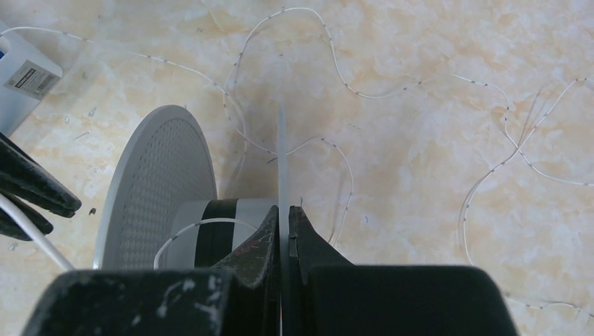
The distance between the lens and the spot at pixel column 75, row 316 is 3 cm.
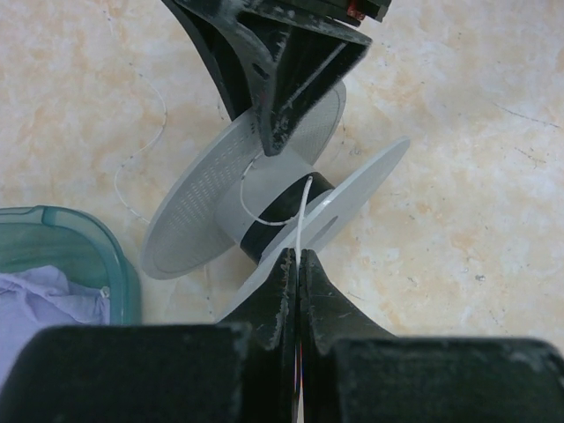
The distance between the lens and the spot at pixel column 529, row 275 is 35 cm.
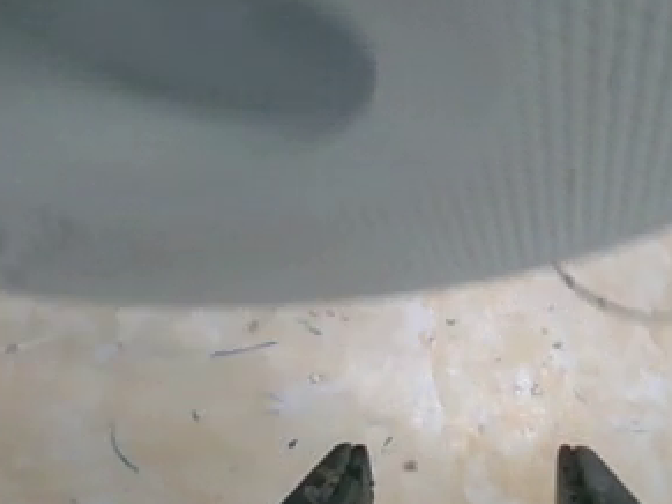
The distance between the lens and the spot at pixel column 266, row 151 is 15 cm.
